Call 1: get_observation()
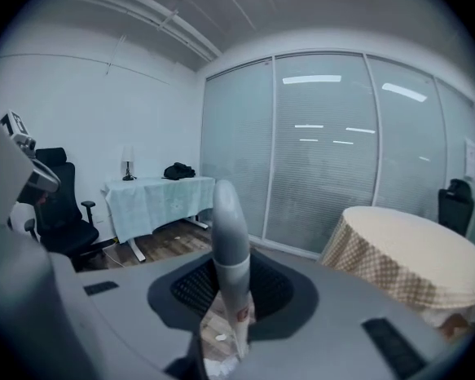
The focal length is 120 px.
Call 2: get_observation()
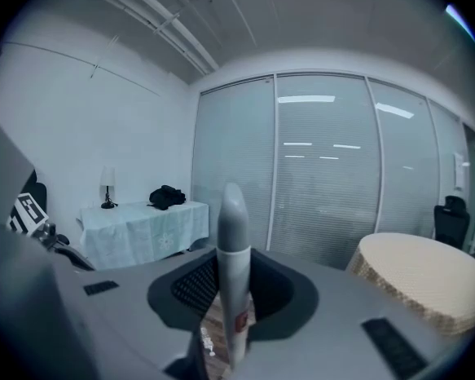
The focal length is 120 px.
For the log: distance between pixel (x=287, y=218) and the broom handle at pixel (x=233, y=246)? 1.19 m
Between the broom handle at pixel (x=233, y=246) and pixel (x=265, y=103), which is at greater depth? Pixel (x=265, y=103)
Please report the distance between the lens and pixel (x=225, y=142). 1.37 m
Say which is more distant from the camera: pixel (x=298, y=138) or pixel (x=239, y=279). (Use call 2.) Pixel (x=298, y=138)
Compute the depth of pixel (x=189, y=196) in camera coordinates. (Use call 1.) 1.34 m
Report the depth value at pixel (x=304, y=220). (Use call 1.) 1.19 m
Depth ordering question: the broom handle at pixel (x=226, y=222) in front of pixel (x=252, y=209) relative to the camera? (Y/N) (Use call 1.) Y
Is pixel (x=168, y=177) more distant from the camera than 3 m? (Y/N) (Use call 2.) N
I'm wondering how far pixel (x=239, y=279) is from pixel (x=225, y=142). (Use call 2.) 1.44 m
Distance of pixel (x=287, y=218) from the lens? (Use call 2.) 1.14 m
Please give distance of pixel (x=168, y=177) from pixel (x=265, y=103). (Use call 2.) 1.50 m
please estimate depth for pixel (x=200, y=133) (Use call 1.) 1.70 m
